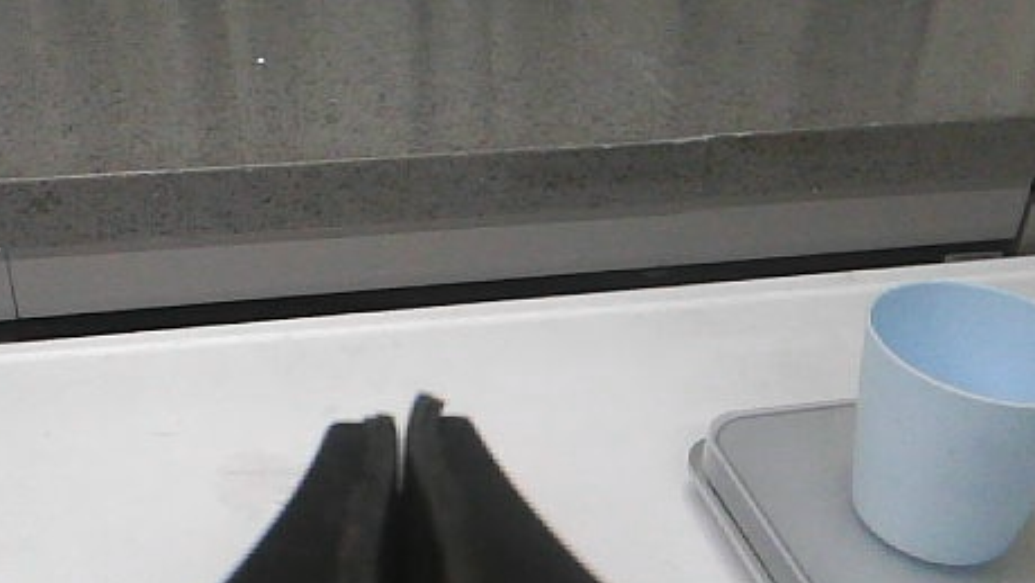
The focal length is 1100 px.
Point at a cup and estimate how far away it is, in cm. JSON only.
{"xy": [1009, 415], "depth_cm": 34.8}
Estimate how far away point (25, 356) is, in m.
0.57
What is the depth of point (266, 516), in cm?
47.5
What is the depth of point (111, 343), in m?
0.59
